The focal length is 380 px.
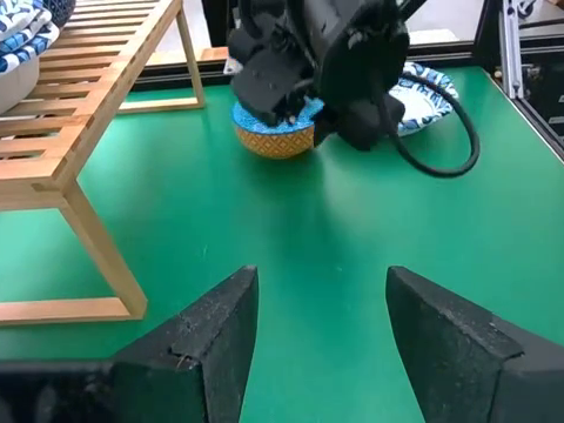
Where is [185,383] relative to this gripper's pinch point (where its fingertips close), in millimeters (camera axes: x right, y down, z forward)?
(-26, 4, -56)

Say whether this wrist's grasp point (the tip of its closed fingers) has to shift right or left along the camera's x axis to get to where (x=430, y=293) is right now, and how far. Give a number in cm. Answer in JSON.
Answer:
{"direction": "right", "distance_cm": 2.2}

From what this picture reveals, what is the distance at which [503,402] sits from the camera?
57 mm

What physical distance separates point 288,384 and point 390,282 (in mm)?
224

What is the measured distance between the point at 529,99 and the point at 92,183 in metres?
0.734

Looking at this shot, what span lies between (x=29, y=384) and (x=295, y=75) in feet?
0.979

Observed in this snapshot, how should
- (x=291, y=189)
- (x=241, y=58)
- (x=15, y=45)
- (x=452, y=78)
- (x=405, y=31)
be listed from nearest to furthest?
(x=405, y=31) → (x=15, y=45) → (x=241, y=58) → (x=291, y=189) → (x=452, y=78)

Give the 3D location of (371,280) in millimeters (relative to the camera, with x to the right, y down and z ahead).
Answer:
(84, 64, 354)

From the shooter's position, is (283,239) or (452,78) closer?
(283,239)

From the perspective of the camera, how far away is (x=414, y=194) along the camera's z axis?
16.97 inches

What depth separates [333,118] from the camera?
0.346 meters

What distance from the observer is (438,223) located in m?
0.397

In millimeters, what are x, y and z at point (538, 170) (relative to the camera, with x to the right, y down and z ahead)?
(304, -48, 443)

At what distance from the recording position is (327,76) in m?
0.245

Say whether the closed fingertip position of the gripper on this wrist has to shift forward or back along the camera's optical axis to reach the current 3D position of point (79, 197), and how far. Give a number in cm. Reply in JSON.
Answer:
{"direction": "forward", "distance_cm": 14.8}

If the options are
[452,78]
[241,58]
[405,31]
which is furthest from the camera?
[452,78]

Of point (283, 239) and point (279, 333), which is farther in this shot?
point (283, 239)

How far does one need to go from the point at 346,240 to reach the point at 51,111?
282mm

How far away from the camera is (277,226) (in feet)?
1.359

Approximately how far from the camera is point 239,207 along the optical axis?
442 mm

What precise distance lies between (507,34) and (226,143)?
0.461 meters

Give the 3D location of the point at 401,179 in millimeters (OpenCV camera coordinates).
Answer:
(142, -38, 451)

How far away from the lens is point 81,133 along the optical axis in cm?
26.4

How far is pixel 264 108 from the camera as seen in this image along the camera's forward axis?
30.4cm

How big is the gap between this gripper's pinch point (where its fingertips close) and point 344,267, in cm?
26.5

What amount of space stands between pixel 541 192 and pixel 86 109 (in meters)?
0.457

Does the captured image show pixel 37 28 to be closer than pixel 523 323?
Yes
